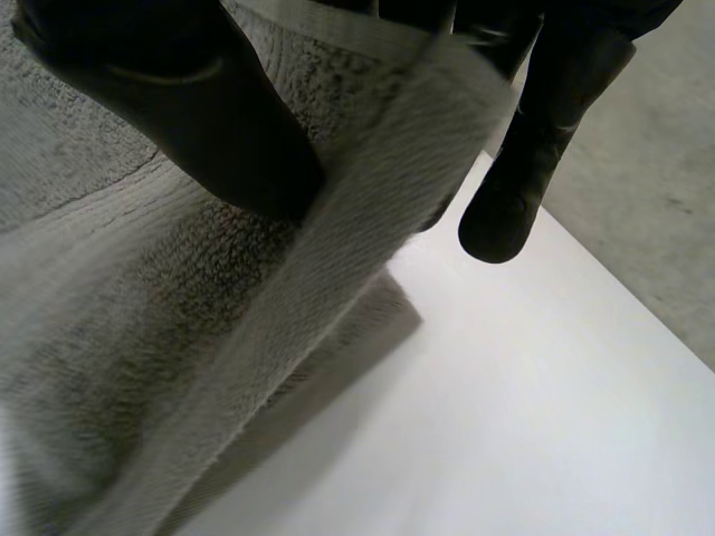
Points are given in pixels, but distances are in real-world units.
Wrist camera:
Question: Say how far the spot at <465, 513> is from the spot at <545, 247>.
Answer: 35.7 centimetres.

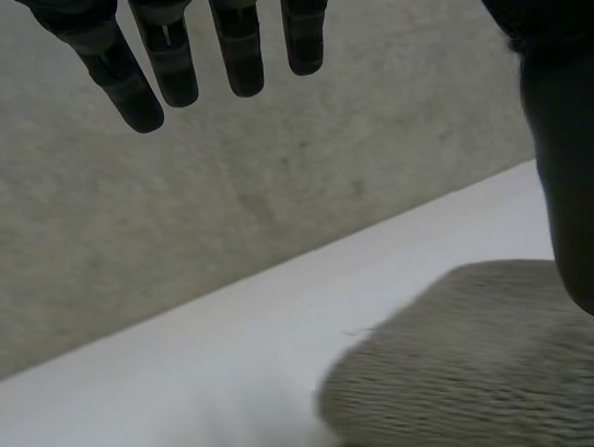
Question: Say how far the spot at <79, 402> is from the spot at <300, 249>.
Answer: 37.6 centimetres.

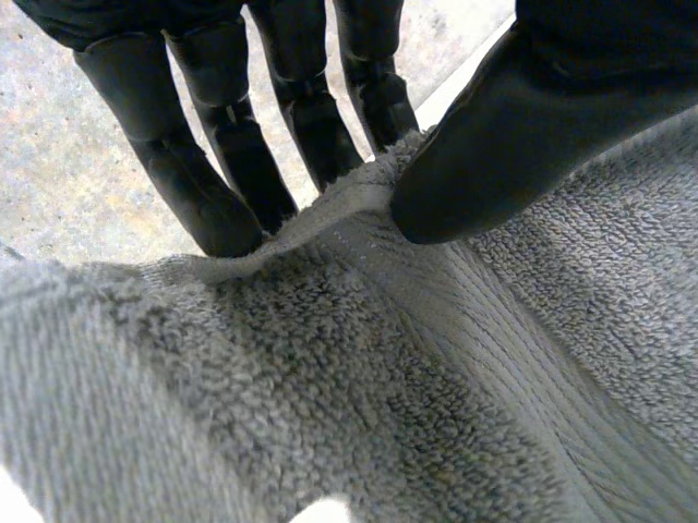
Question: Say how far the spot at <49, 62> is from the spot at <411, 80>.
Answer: 47.5 centimetres.

